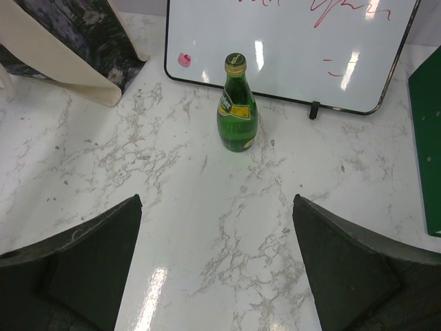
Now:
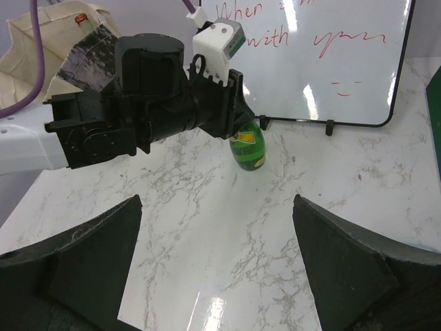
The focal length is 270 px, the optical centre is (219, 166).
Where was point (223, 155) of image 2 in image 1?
[191, 131]
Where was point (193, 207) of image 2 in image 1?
[154, 193]
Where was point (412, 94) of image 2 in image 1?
[395, 83]
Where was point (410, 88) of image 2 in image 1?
[393, 76]
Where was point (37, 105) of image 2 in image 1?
moved
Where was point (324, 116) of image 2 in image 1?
[309, 96]
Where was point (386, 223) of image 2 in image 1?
[368, 221]
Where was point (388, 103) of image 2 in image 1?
[380, 90]
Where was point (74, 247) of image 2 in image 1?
on the gripper
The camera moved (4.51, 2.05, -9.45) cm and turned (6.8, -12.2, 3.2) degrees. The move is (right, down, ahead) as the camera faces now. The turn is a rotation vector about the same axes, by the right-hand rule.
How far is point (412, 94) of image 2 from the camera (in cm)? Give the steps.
In image 1: (395, 83)
Lens distortion: small
Without the rotation = (395, 83) rotated by (-6.8, 12.2, -3.2) degrees = (478, 93)
Parallax in x = 478 - 412 = 66 px
Pixels from centre = 478 - 219 = 259 px
Depth = (focal length * move right - pixels from centre * move ahead) / parallax = (270 * 4.51 - 259 * (-9.45)) / 66 = (1217.7 - (-2447.55)) / 66 = 3665.25 / 66 = 55.5 cm
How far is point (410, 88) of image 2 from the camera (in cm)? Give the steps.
In image 1: (393, 76)
Lens distortion: small
Without the rotation = (393, 76) rotated by (-6.8, 12.2, -3.2) degrees = (474, 85)
Parallax in x = 474 - 410 = 64 px
Pixels from centre = 474 - 219 = 255 px
Depth = (focal length * move right - pixels from centre * move ahead) / parallax = (270 * 4.51 - 255 * (-9.45)) / 64 = (1217.7 - (-2409.75)) / 64 = 3627.45 / 64 = 56.7 cm
